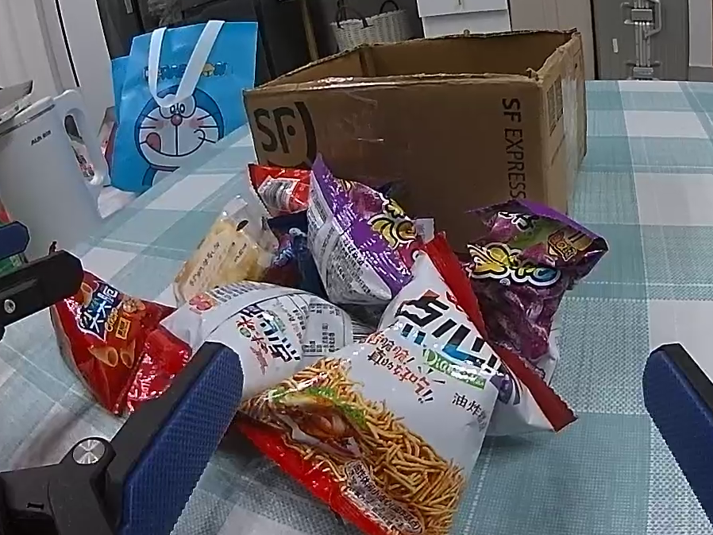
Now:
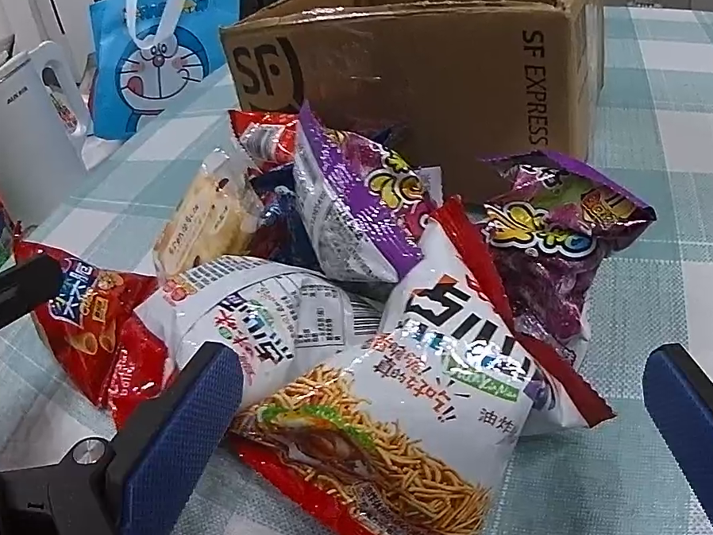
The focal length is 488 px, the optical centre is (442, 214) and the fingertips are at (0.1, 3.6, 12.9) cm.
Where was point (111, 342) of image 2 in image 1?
[131, 358]
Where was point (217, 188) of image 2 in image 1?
[237, 229]
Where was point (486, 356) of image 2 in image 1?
[459, 351]
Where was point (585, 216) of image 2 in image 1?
[550, 251]
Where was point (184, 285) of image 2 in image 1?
[208, 299]
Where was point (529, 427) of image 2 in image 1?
[497, 422]
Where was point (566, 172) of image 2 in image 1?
[537, 216]
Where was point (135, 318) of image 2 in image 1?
[160, 328]
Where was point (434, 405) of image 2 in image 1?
[415, 388]
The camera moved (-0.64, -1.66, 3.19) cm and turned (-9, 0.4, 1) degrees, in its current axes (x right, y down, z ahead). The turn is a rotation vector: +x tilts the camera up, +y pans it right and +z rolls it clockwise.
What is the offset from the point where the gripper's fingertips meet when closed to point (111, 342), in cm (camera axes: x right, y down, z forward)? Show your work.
Same point in image 1: (131, 358)
Lens distortion: too large to triangulate
Depth by eye ≈ 19.2 cm
Right of the camera ≈ -16.2 cm
Down from the camera ≈ 6.2 cm
From the fingertips = (right, down, depth) - fingertips = (-16.2, 6.2, 19.2) - (0.1, 3.6, 12.9) = (-16.3, 2.6, 6.3) cm
Between the fingers? no
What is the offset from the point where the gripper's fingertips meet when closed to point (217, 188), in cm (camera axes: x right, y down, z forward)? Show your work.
Same point in image 1: (237, 229)
Lens distortion: too large to triangulate
Depth by eye ≈ 21.7 cm
Right of the camera ≈ -10.8 cm
Down from the camera ≈ -1.2 cm
From the fingertips = (right, down, depth) - fingertips = (-10.8, -1.2, 21.7) - (0.1, 3.6, 12.9) = (-10.9, -4.8, 8.8) cm
Between the fingers? no
